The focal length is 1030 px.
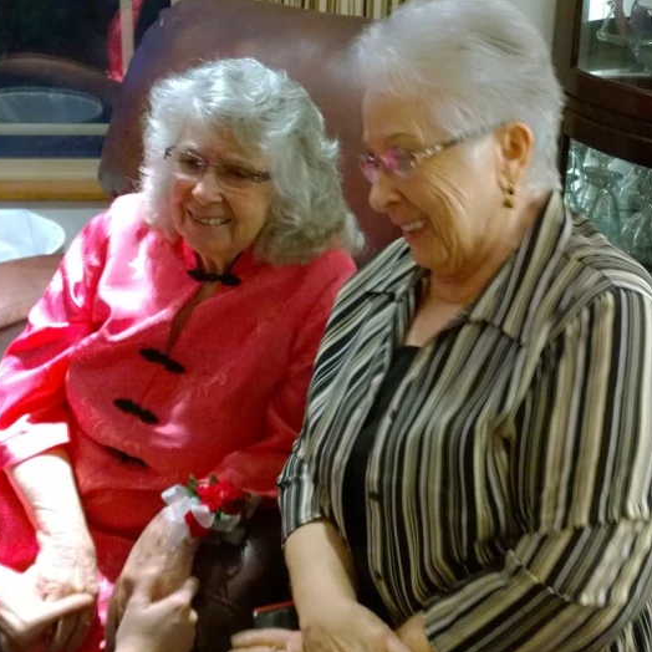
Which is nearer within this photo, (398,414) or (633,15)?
(398,414)

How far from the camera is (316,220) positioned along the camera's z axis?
1566 millimetres

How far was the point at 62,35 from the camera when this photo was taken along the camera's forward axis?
278cm

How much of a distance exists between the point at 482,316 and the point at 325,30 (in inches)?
33.7

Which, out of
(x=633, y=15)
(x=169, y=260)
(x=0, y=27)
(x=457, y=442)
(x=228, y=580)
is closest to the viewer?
(x=457, y=442)

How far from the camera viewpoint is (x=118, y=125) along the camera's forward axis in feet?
6.59

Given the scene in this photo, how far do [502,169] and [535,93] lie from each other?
0.09 metres

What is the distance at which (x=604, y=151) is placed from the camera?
2.08 metres

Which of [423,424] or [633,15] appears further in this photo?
[633,15]

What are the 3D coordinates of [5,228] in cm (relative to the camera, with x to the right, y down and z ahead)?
(-80, -24, 256)

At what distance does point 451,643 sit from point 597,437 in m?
0.30

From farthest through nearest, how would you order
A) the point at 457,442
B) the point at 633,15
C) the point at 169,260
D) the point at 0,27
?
the point at 0,27 → the point at 633,15 → the point at 169,260 → the point at 457,442

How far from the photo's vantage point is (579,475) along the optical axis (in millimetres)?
1092

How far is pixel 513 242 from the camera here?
1.26m

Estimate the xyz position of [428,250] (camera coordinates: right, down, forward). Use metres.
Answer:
(0.13, -0.09, 1.26)

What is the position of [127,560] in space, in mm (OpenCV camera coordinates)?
(-286, 338, 1488)

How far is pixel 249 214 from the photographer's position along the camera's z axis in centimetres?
154

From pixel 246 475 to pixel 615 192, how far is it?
1.16 meters

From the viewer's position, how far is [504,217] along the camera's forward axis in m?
1.24

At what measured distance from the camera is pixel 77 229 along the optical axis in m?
2.76

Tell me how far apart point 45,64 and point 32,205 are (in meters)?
0.41

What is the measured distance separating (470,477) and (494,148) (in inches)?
14.9

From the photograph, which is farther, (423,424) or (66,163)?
(66,163)
